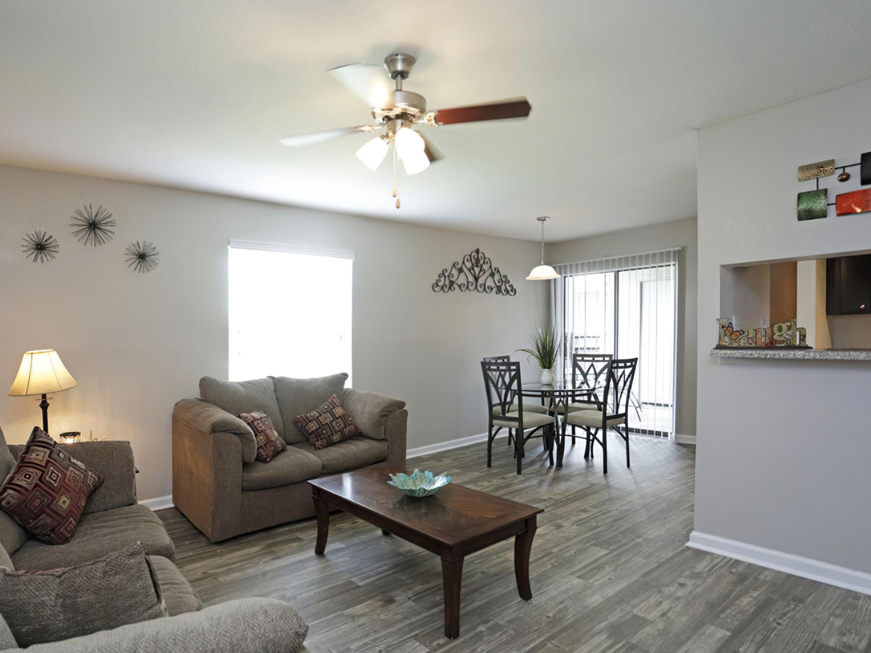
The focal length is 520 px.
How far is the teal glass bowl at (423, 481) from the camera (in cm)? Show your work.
Endpoints: (389, 474), (449, 482)
Actual size: about 33.7 cm
Size in pixels = sqrt((449 - 389)^2 + (482 - 474)^2) = 61 px
Distance = focal length * actual size / size in pixels = 520 * 33.7 / 61 = 287.3 cm
